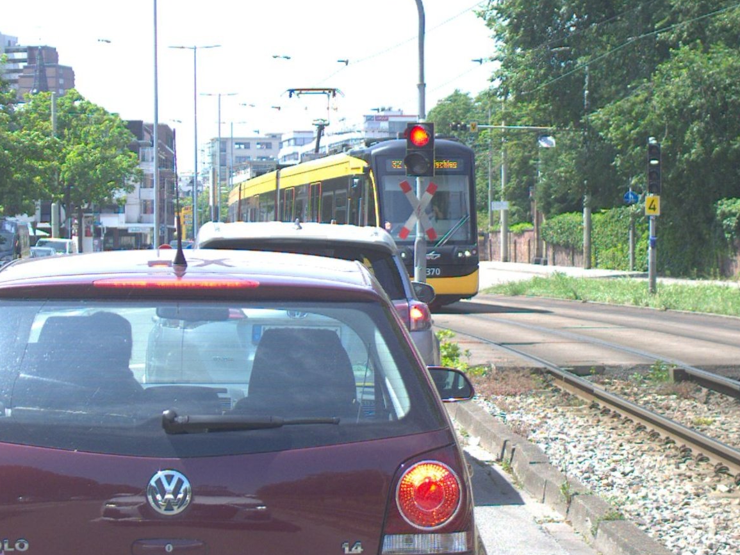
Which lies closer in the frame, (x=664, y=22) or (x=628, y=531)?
(x=628, y=531)

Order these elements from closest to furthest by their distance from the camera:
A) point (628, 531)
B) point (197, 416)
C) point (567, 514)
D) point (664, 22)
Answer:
1. point (197, 416)
2. point (628, 531)
3. point (567, 514)
4. point (664, 22)

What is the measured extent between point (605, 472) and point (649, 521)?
3051 mm

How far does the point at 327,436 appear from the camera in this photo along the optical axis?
6470 mm

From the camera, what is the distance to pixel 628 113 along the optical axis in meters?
70.3

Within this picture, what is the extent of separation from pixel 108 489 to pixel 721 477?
32.1ft

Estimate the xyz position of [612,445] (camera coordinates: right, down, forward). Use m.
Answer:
(1.82, 1.25, 16.64)

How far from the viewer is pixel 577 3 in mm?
76943

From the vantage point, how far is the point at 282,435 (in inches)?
250

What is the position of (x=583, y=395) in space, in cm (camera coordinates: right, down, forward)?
(213, 117, 2204)

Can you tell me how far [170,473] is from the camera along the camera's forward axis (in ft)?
16.8

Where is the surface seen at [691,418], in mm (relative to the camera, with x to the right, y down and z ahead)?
(2814, 1224, 19370)

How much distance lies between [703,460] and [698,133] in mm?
54550

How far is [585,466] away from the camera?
577 inches

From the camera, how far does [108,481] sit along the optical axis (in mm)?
5190

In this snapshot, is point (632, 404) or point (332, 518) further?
point (632, 404)

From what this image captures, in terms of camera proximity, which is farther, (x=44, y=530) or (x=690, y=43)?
(x=690, y=43)

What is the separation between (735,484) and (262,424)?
9002mm

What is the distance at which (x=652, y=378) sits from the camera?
24.4 meters

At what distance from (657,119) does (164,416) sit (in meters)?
64.9

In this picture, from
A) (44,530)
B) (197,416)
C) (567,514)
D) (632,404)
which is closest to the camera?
(44,530)

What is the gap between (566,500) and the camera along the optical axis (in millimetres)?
13061

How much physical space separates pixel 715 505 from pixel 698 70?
2279 inches
